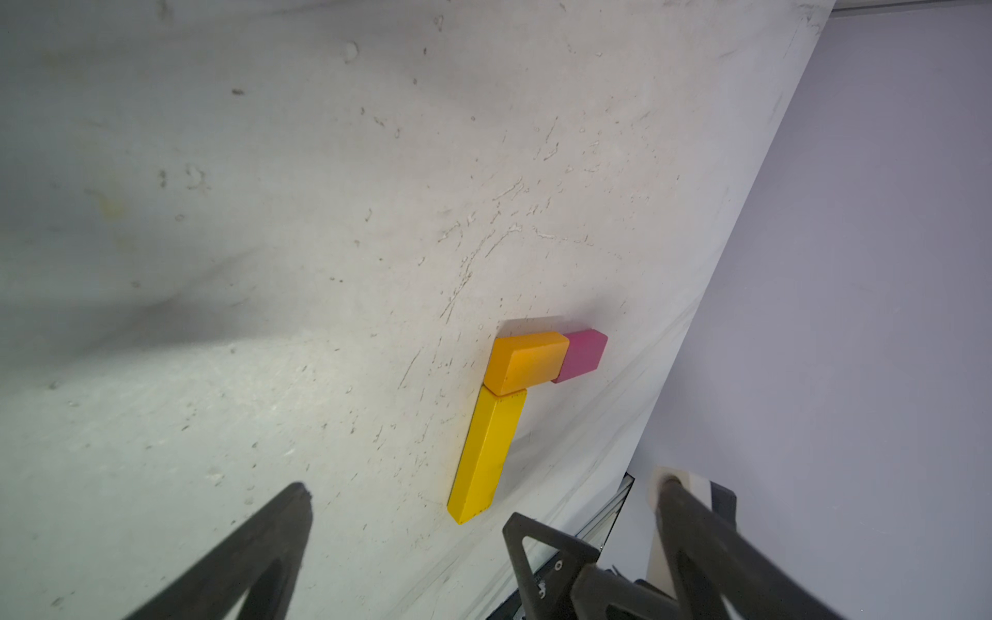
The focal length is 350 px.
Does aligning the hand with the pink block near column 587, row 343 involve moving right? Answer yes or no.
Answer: Yes.
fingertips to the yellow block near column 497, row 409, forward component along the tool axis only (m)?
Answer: 0.096 meters.
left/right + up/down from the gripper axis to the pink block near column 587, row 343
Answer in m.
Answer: Right 0.073 meters, down 0.051 meters.
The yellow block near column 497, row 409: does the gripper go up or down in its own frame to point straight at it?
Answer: Down.
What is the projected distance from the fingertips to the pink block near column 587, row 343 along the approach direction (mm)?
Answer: 155 millimeters.
